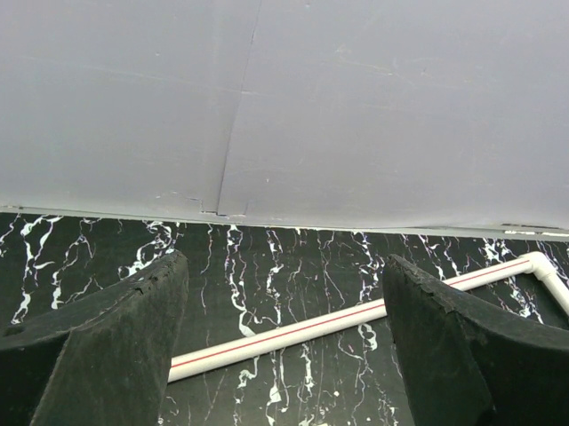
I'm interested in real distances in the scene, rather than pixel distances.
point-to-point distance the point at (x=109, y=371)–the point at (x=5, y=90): 44.5 cm
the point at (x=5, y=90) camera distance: 40.9 cm
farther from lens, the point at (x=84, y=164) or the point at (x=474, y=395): The point at (x=84, y=164)
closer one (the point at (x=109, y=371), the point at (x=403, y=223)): The point at (x=109, y=371)
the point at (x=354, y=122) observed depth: 49.2 cm
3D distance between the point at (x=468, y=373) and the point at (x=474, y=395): 0.4 cm
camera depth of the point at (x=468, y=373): 7.7 cm
